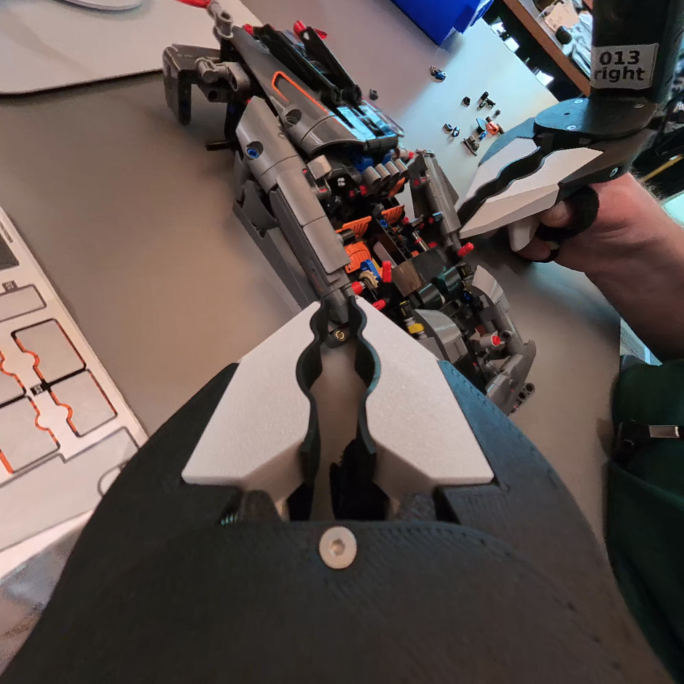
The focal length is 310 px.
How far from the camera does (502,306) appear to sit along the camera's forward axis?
0.185 metres

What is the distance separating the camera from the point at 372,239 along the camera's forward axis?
0.177 m

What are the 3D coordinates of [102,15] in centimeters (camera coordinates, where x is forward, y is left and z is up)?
(18.0, 14.6, 19.9)

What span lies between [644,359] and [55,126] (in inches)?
21.52

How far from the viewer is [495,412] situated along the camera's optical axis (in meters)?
0.079

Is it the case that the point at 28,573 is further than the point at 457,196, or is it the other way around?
the point at 457,196

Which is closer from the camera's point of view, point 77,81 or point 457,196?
point 77,81

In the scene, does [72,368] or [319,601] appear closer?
[319,601]

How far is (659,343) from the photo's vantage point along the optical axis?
13.08 inches

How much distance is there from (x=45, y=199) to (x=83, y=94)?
2.91 inches

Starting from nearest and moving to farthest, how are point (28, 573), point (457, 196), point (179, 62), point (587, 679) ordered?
point (587, 679)
point (28, 573)
point (179, 62)
point (457, 196)

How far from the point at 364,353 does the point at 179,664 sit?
0.078 meters

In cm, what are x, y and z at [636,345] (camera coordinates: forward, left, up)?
(36.3, -34.6, -0.3)

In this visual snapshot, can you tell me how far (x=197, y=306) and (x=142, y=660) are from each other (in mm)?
133

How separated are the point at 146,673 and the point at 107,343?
12.3cm

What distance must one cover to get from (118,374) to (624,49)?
35.0 centimetres

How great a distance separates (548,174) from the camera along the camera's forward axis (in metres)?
0.200

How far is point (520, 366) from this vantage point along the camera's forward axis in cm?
18.4

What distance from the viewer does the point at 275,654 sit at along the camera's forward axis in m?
0.040

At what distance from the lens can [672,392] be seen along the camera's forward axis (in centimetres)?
25.8

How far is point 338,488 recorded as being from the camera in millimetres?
150

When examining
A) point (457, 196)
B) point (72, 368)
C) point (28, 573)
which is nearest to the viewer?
point (28, 573)

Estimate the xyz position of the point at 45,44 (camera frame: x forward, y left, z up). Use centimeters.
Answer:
(15.8, 15.8, 15.9)
